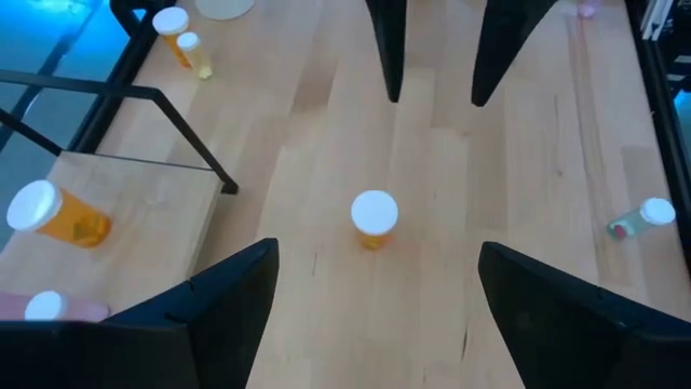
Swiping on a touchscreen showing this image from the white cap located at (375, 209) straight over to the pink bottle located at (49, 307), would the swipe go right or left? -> left
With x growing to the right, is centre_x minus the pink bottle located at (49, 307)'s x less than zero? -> no
